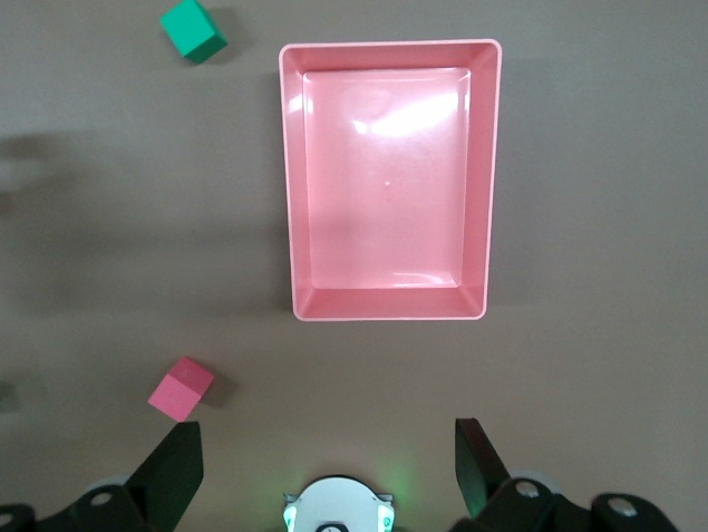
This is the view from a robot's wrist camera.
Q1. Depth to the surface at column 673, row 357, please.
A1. 25.3 inches

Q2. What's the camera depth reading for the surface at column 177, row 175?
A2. 23.8 inches

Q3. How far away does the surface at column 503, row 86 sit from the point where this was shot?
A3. 21.9 inches

